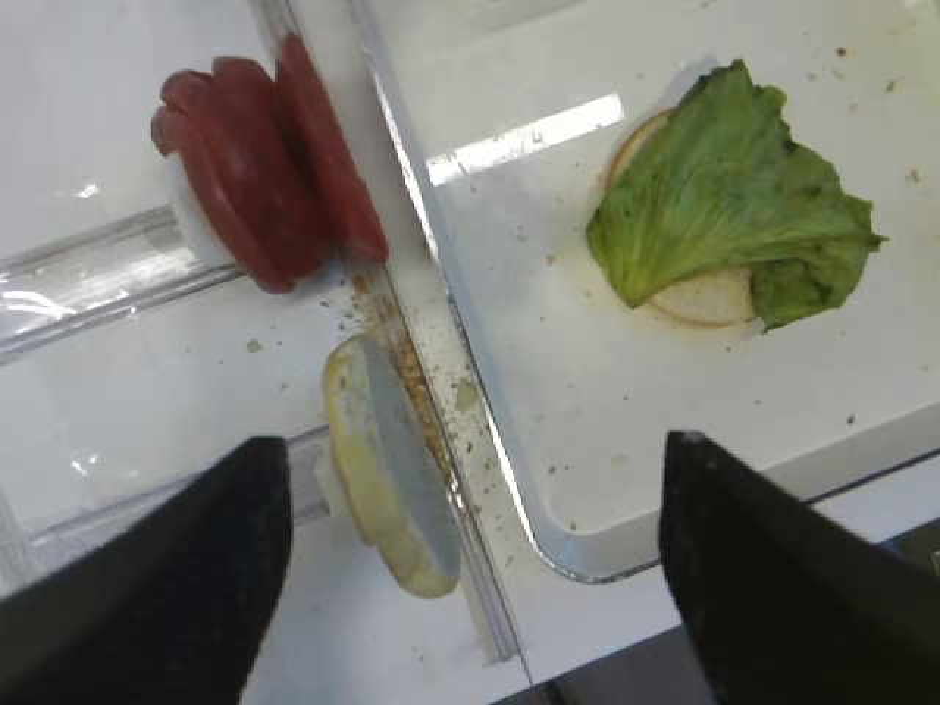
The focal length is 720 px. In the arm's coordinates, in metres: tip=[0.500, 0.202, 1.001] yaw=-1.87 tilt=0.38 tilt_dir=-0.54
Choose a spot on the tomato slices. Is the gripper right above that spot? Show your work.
Tomato slices: at (266, 168)
Where the gripper would land: (431, 382)
Gap right in the image ≈ -0.055 m
Gap up in the image ≈ 0.076 m
Image right, in the arm's axes = (cos(yaw), sin(yaw)) = (cos(-1.87), sin(-1.87)) = (-0.295, -0.956)
Image up, in the arm's axes = (-sin(yaw), cos(yaw)) = (0.956, -0.295)
Move = gap right × image right + gap up × image up = -0.055 × (-0.295, -0.956) + 0.076 × (0.956, -0.295) = (0.089, 0.030) m
Target = tip + move = (0.500, 0.202) + (0.089, 0.030) = (0.589, 0.232) m
Distance to move = √(0.089² + 0.030²) = 0.094 m
Lined up (within 0.02 m)? 0.094 ≥ 0.02, so no
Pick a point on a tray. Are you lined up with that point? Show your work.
Tray: at (617, 486)
Where the gripper would land: (431, 382)
Gap right in the image ≈ 0.079 m
Gap up in the image ≈ -0.045 m
Image right, in the arm's axes = (cos(yaw), sin(yaw)) = (cos(-1.87), sin(-1.87)) = (-0.295, -0.956)
Image up, in the arm's axes = (-sin(yaw), cos(yaw)) = (0.956, -0.295)
Move = gap right × image right + gap up × image up = 0.079 × (-0.295, -0.956) + (-0.045) × (0.956, -0.295) = (-0.066, -0.062) m
Target = tip + move = (0.500, 0.202) + (-0.066, -0.062) = (0.434, 0.140) m
Distance to move = √((-0.066)² + (-0.062)²) = 0.091 m
Lined up (within 0.02 m)? 0.091 ≥ 0.02, so no
